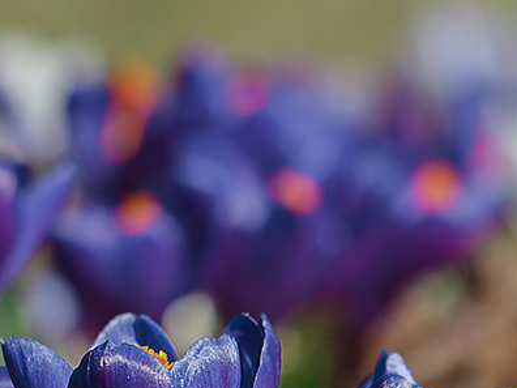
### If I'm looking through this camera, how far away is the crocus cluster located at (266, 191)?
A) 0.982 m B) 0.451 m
B)

